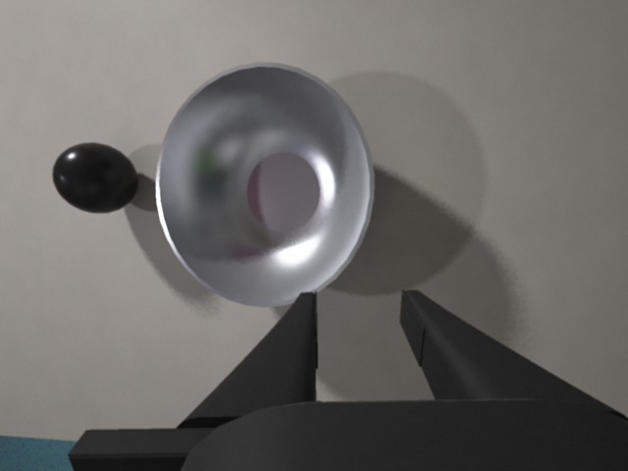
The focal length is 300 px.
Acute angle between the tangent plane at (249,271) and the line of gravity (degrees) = 36
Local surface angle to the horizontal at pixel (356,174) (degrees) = 55
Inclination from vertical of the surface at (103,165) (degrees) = 27
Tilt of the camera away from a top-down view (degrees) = 18
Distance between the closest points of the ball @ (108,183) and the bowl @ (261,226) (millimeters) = 62
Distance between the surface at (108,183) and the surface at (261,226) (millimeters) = 140
